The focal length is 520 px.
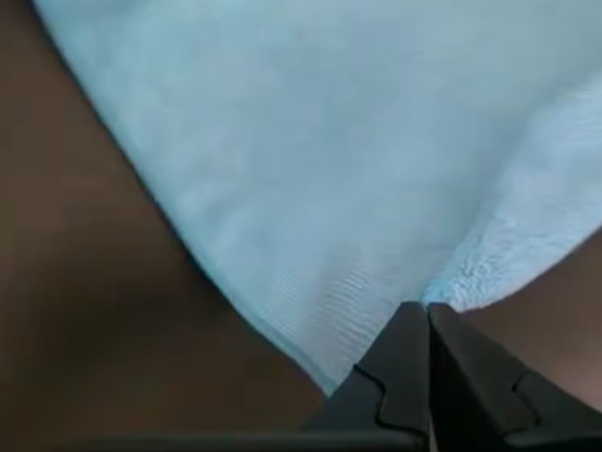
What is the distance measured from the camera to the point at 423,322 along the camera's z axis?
0.298 ft

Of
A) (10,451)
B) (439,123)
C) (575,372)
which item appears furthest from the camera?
(575,372)

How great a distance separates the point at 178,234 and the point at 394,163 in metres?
0.109

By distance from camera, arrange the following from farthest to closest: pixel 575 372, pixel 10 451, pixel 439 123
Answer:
pixel 575 372 > pixel 439 123 > pixel 10 451

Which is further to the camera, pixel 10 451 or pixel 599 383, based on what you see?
pixel 599 383

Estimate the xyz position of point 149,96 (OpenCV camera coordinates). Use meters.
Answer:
(-0.068, -0.059, 0.251)

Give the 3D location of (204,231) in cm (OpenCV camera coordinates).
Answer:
(-4.3, 0.3, 24.8)

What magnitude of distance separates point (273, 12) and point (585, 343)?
0.962ft

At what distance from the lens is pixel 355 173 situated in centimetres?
26.0

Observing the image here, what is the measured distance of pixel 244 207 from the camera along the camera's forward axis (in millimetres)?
254

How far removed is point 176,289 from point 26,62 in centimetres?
11.0

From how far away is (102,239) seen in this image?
0.772ft

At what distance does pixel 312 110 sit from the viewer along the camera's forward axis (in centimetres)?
27.2

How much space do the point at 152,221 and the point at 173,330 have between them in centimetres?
5.0

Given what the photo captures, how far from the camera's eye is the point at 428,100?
279mm

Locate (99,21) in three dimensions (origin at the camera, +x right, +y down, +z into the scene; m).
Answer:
(-0.086, -0.088, 0.243)

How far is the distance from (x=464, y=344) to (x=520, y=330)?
0.881 feet

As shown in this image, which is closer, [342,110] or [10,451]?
[10,451]

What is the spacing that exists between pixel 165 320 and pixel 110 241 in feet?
0.136

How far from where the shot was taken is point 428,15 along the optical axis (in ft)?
0.980

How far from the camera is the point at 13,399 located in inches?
8.64

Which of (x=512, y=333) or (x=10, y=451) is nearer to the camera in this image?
(x=10, y=451)

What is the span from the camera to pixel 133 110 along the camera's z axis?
0.813ft
